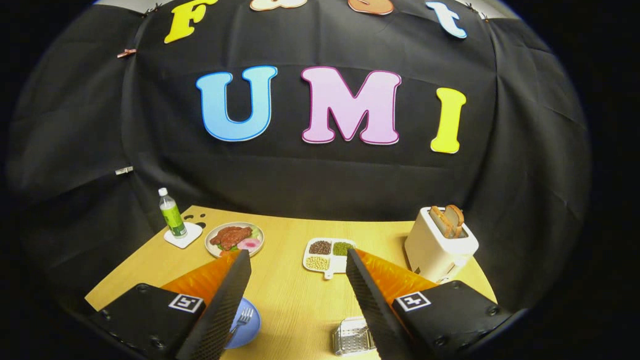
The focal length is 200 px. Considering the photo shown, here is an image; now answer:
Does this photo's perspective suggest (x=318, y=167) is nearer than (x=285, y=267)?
No

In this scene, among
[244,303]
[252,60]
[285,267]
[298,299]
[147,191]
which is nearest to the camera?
[244,303]

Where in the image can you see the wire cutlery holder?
(352,336)

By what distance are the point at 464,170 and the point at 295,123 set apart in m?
0.81

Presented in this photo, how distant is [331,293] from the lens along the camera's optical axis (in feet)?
1.44

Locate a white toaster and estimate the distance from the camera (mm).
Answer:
(440, 243), 365 mm

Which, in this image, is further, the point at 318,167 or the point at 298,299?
the point at 318,167

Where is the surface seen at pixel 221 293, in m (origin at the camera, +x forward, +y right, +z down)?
(0.079, -0.049, 0.068)

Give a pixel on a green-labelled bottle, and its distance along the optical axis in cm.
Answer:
[170, 212], 55.9 cm

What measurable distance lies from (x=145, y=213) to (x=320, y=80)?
119.6cm

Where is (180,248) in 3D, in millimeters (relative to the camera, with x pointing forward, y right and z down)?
(555, -486, 287)

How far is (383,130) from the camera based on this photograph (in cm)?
71.3

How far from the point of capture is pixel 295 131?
2.359 feet

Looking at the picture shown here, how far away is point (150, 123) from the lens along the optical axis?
27.06 inches

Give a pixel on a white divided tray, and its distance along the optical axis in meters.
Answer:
(327,255), 0.573 meters

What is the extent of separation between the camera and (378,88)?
65.2cm

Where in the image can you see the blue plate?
[247, 330]

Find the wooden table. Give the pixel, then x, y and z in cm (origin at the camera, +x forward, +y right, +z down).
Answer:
[296, 308], at (38.5, -4.6, 34.9)

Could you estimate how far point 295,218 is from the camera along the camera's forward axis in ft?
2.81

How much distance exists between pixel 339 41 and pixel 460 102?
1.914 ft

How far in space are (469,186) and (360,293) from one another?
1032 mm

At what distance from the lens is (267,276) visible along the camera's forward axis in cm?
48.9

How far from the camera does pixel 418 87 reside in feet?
2.13
